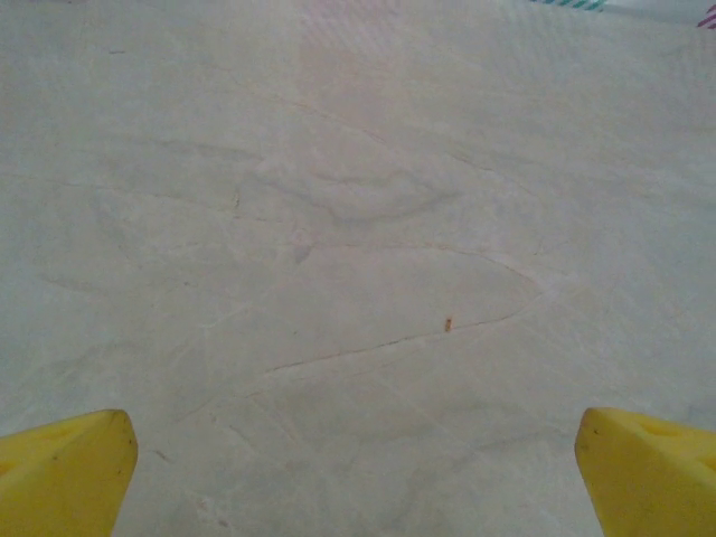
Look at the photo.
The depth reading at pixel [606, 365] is 17.0 cm.
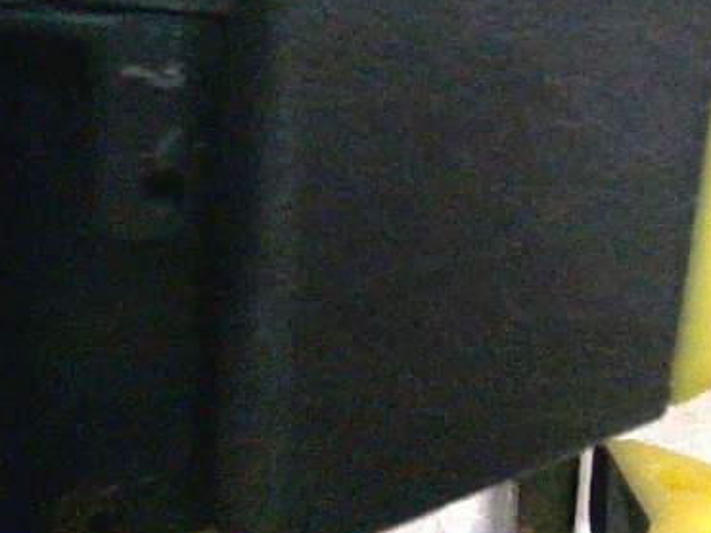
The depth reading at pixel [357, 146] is 4.6 cm.
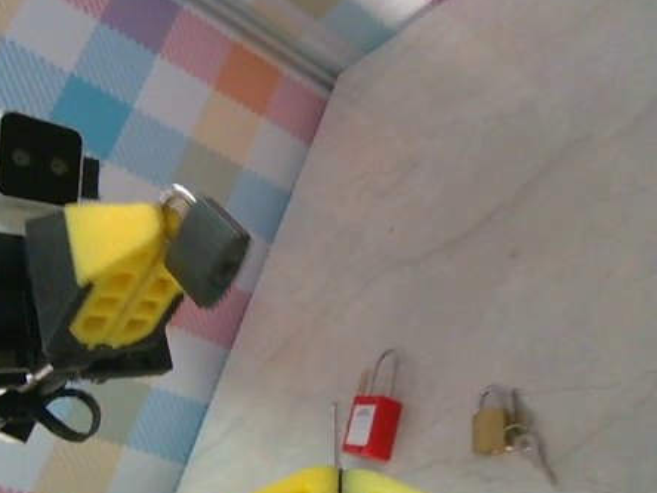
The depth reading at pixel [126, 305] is 23.5 cm.
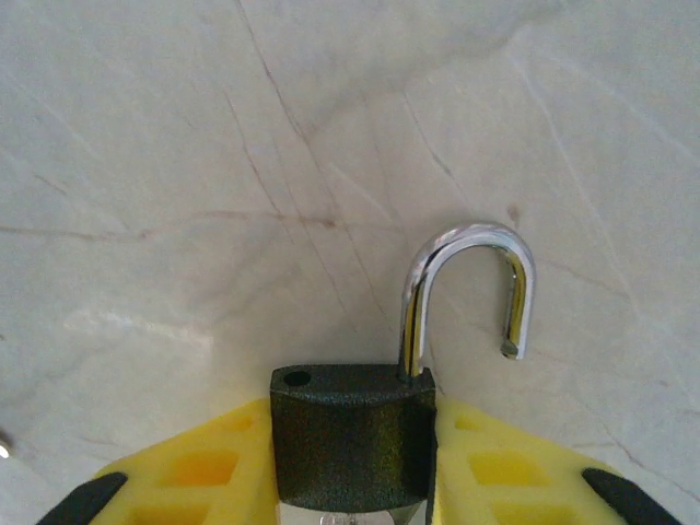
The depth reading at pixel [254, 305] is 8.7 cm.
